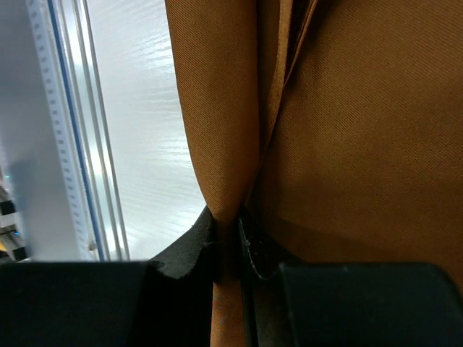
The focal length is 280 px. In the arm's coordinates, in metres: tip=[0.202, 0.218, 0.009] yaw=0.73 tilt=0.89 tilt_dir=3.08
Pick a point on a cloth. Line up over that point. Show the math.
Cloth: at (322, 105)
Spot straight below the gripper: (236, 208)
Gap right in the image ≈ 0.045 m
Gap up in the image ≈ 0.056 m
Image right, in the arm's axes = (cos(yaw), sin(yaw)) = (cos(0.73), sin(0.73)) = (0.745, 0.667)
Image up, in the arm's axes = (-sin(yaw), cos(yaw)) = (-0.667, 0.745)
Move = gap right · image right + gap up · image up = 0.045 · (0.745, 0.667) + 0.056 · (-0.667, 0.745) = (-0.004, 0.072) m
Goal = tip + move = (0.202, 0.218) + (-0.004, 0.072) = (0.198, 0.290) m
Length of the move = √((-0.004)² + 0.072²) = 0.072 m
Lined up to begin with (within 0.02 m)? 0.072 ≥ 0.02, so no
